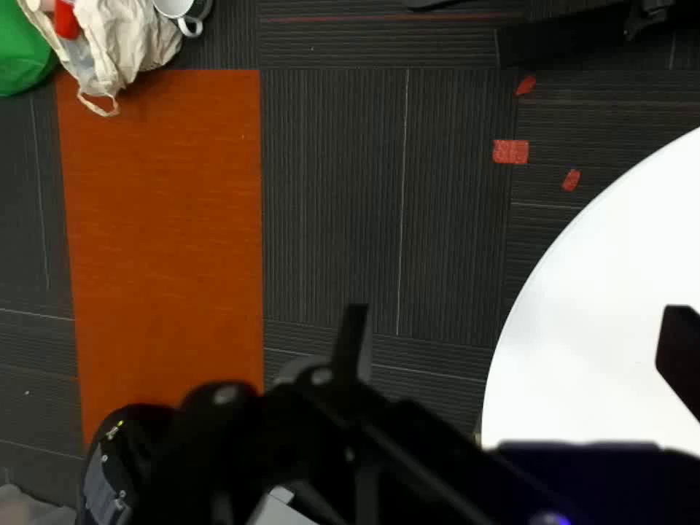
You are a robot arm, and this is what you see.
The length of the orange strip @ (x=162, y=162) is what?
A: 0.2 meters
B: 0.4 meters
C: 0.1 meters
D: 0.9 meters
D

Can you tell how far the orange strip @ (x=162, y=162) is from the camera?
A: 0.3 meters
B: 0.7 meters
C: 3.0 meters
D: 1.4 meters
D

